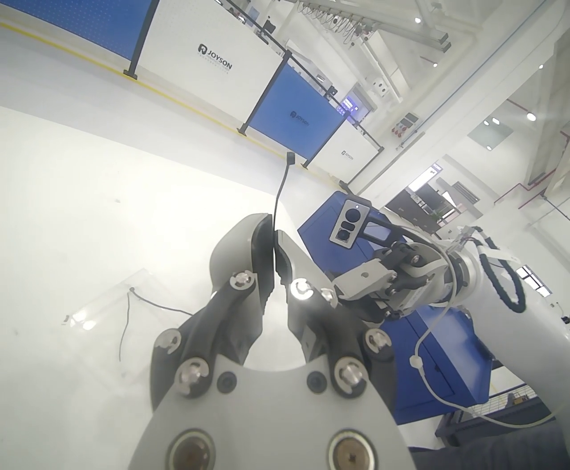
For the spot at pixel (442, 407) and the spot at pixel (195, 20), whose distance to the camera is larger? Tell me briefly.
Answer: The spot at pixel (195, 20), by depth.
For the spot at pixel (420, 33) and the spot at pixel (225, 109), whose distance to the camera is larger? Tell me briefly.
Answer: The spot at pixel (420, 33), by depth.
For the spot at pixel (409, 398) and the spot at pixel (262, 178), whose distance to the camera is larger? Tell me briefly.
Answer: The spot at pixel (262, 178), by depth.
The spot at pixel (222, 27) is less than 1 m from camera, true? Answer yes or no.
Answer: no
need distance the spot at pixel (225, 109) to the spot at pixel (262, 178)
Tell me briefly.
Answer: roughly 1.21 m
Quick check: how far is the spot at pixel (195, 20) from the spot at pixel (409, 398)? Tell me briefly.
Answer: Straight line: 3.33 m.
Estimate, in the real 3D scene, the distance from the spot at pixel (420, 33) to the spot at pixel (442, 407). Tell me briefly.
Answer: Roughly 5.65 m in a straight line.
